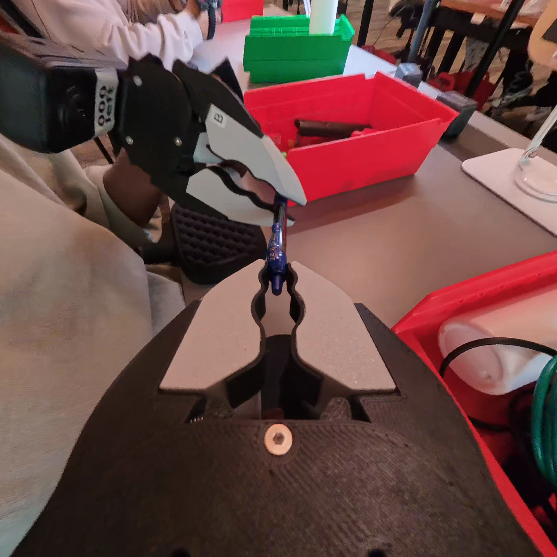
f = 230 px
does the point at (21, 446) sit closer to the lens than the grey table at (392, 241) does Yes.
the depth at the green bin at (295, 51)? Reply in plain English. The depth is 63.8 centimeters.
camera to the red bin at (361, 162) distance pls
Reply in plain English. It's 36.4 centimeters away.
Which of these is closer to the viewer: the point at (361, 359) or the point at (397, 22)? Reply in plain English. The point at (361, 359) is closer to the camera.
